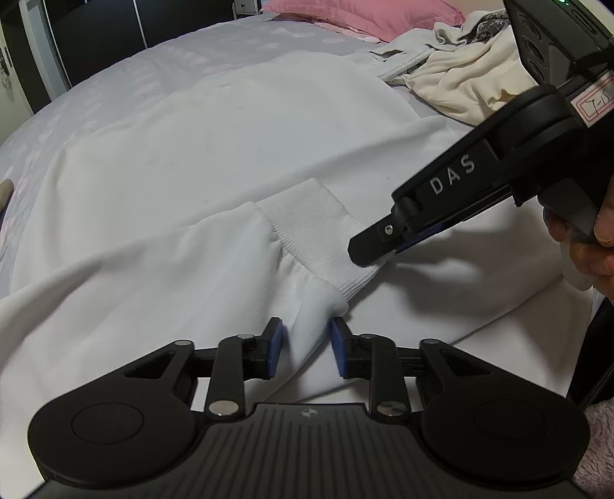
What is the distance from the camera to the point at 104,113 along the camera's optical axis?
467mm

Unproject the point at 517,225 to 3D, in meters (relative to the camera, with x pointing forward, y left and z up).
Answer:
(0.212, -0.192, 0.025)

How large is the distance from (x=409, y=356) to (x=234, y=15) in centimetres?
247.8

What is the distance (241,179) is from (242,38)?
801 millimetres

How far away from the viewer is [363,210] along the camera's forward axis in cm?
22.8

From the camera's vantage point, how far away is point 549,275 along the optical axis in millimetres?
184

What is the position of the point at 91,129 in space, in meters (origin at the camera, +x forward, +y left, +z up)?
(0.422, 0.457, 0.257)

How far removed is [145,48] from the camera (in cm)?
148.7

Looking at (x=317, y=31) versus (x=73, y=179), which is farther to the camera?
(x=317, y=31)

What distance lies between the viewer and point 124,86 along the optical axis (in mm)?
574

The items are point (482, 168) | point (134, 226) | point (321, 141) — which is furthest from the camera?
point (321, 141)

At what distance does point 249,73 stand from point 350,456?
58.9 centimetres

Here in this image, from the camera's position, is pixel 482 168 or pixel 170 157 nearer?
pixel 482 168

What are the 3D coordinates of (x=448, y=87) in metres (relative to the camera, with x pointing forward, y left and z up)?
(0.341, -0.208, 0.250)

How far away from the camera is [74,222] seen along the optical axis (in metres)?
0.25

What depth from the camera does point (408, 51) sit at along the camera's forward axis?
0.44m

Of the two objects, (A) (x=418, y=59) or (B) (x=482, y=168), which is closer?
(B) (x=482, y=168)

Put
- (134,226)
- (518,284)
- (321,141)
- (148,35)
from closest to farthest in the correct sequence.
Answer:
(518,284) < (134,226) < (321,141) < (148,35)

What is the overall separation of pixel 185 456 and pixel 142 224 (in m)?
0.25

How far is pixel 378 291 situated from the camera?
0.19 metres

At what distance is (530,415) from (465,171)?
0.08 metres

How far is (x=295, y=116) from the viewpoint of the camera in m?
0.34

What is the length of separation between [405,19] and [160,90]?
0.73 m
